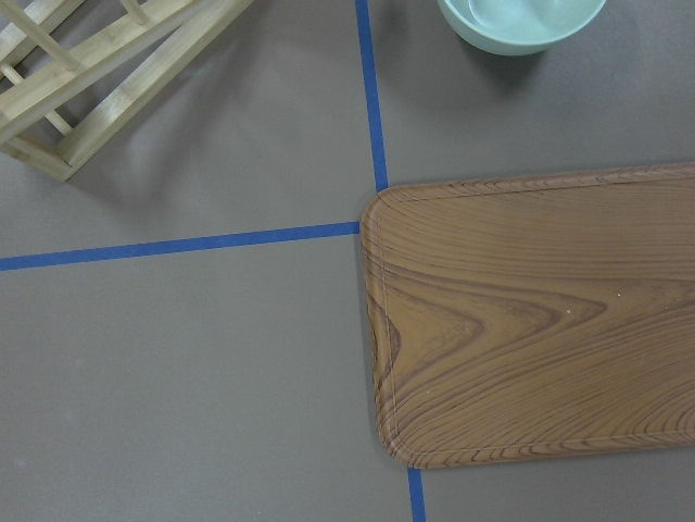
Find out if point (163, 314) is farther than 20 cm from the camera
Reply YES or NO.
Answer: YES.
So is point (42, 337) further from the camera than 24 cm, would you say? Reply YES or NO.
Answer: YES.
what depth is point (500, 324) at
Report lengths in cm.
Answer: It's about 38.9 cm away.
